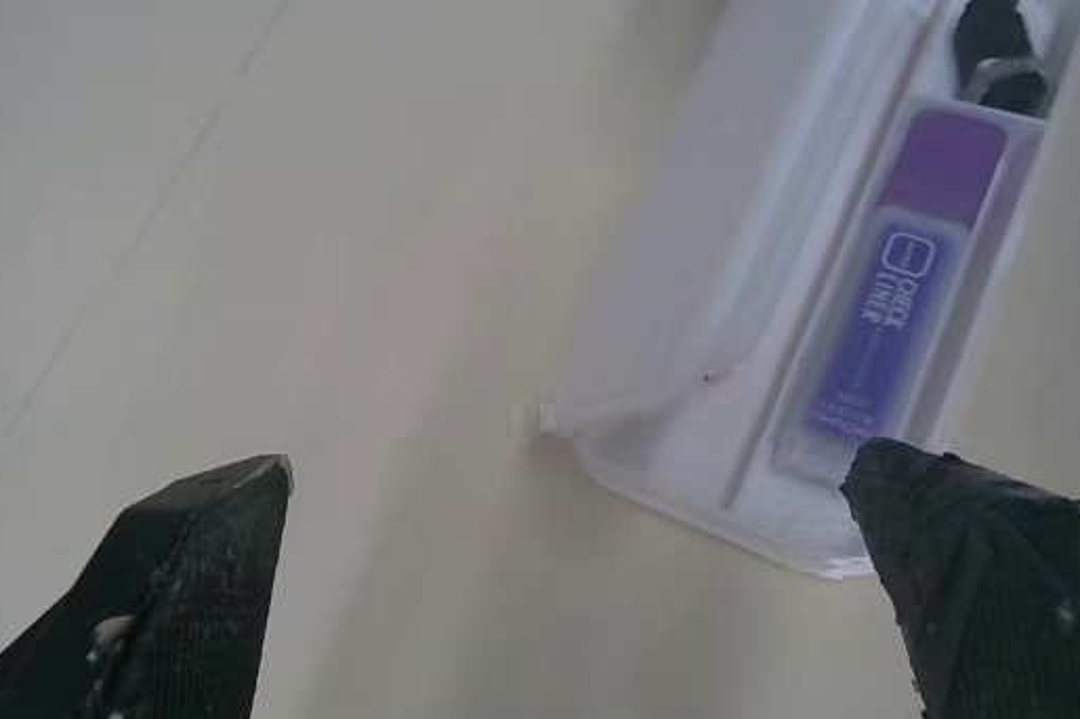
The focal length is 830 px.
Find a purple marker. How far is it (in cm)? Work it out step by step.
Pixel: (919, 226)
Edge pixels: (827, 478), (964, 113)
Size in pixels = √((964 − 827)² + (478 − 113)²) = 390 px
Real size ≈ 10.8 cm
Distance = focal length × real size / size in pixels = 830 × 10.8 / 390 = 23.0 cm
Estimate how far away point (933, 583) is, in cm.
8.3
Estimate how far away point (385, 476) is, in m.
0.240
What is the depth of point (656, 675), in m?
0.208
